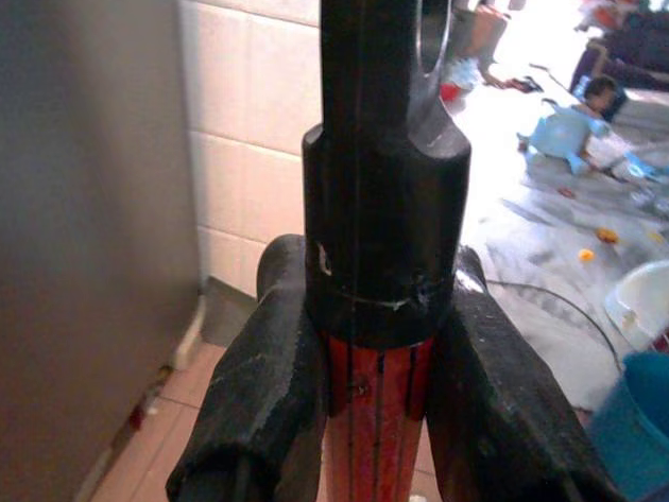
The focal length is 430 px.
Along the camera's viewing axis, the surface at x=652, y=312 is 126.1 centimeters out.
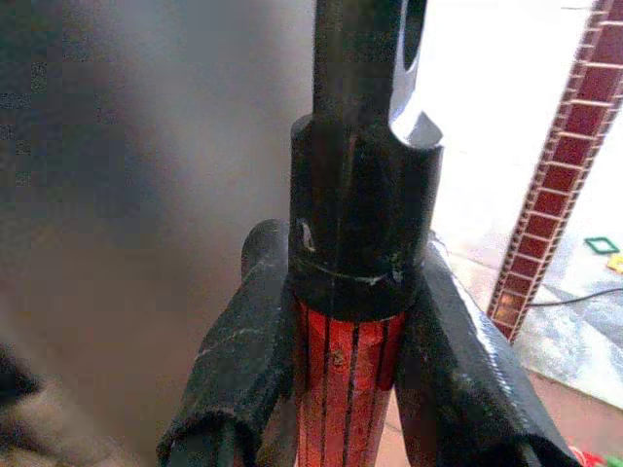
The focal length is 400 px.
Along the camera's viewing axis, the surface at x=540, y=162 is 63.0 centimeters out.
